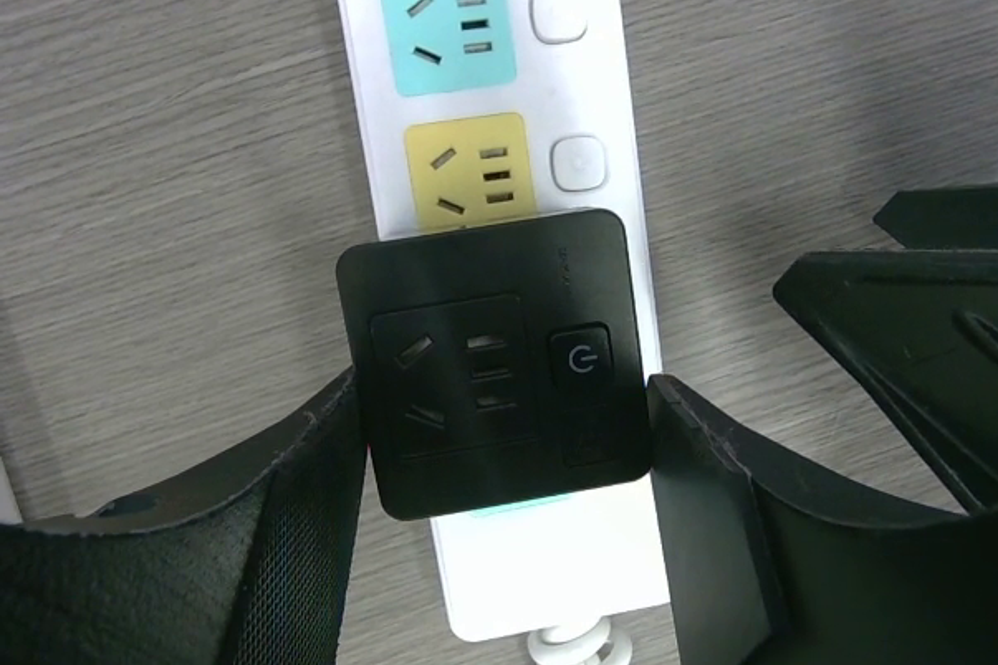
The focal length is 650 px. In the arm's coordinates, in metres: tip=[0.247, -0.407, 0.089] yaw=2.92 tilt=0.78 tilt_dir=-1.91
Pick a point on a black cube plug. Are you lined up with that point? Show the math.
Black cube plug: at (494, 341)
Spot straight below the gripper: (516, 387)
Error right in the image: about -0.006 m
Error up in the image: about 0.013 m
Image right, in the arm's axes = (cos(yaw), sin(yaw)) = (cos(2.92), sin(2.92)) = (-0.976, 0.220)
Image up, in the arm's axes = (-sin(yaw), cos(yaw)) = (-0.220, -0.976)
Move = error right * image right + error up * image up = -0.006 * (-0.976, 0.220) + 0.013 * (-0.220, -0.976) = (0.003, -0.014) m
New position = tip + move = (0.247, -0.407) + (0.003, -0.014) = (0.250, -0.421) m
Distance to move = sqrt(0.003^2 + (-0.014)^2) = 0.014 m
Lined up (within 0.02 m)? 0.014 < 0.02, so yes
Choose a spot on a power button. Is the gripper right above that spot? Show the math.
Power button: at (583, 366)
Spot straight below the gripper: (516, 387)
Error right in the image: about 0.013 m
Error up in the image: about 0.008 m
Image right, in the arm's axes = (cos(yaw), sin(yaw)) = (cos(2.92), sin(2.92)) = (-0.976, 0.220)
Image up, in the arm's axes = (-sin(yaw), cos(yaw)) = (-0.220, -0.976)
Move = error right * image right + error up * image up = 0.013 * (-0.976, 0.220) + 0.008 * (-0.220, -0.976) = (-0.014, -0.005) m
New position = tip + move = (0.247, -0.407) + (-0.014, -0.005) = (0.233, -0.412) m
Distance to move = sqrt((-0.014)^2 + (-0.005)^2) = 0.015 m
Lined up (within 0.02 m)? 0.015 < 0.02, so yes
